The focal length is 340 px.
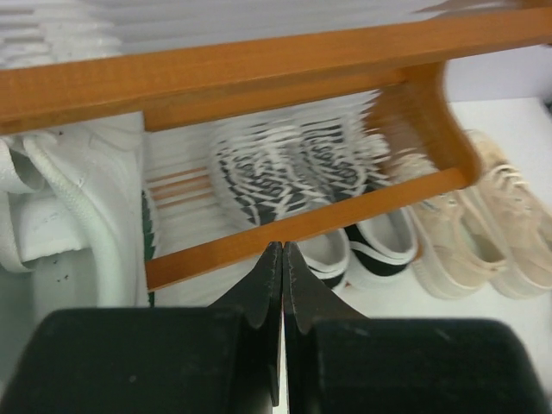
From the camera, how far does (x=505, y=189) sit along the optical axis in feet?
1.443

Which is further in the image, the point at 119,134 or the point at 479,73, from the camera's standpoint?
the point at 479,73

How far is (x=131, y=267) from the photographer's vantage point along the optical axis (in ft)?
0.525

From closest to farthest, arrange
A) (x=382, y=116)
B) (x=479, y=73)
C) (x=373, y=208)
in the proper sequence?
(x=373, y=208)
(x=382, y=116)
(x=479, y=73)

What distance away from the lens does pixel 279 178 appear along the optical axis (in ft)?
1.111

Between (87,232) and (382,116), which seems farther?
(382,116)

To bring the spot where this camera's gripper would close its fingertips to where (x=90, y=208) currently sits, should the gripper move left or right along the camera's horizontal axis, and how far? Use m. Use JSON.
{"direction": "left", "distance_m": 0.081}

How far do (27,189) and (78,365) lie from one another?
0.430 feet

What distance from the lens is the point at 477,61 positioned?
0.498 meters

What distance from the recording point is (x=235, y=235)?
0.813 feet

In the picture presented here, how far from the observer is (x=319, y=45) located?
14.8cm

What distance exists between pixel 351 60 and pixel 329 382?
0.485 ft

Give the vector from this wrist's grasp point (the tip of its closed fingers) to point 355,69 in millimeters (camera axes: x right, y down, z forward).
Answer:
(34, -83, 7)

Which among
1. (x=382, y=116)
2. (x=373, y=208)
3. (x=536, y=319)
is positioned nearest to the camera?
(x=373, y=208)

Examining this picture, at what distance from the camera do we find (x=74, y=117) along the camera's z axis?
0.119 meters

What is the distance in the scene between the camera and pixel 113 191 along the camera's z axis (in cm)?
15.9

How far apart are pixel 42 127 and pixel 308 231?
7.29 inches

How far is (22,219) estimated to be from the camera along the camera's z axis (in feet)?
0.482

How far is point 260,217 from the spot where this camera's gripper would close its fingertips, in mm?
189

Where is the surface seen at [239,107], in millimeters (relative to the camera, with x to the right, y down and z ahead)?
(-36, -87, 291)

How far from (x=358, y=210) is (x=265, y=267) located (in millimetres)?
183

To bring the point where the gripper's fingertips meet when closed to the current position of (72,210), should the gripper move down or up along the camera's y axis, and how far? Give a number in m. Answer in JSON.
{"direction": "up", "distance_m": 0.018}

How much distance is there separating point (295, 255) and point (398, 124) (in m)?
0.297

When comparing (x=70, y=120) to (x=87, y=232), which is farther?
(x=87, y=232)

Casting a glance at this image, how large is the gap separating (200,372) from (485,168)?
1.714 feet

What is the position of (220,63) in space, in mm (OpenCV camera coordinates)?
(-24, -57, 133)

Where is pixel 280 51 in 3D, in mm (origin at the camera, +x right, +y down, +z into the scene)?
(0, -66, 142)
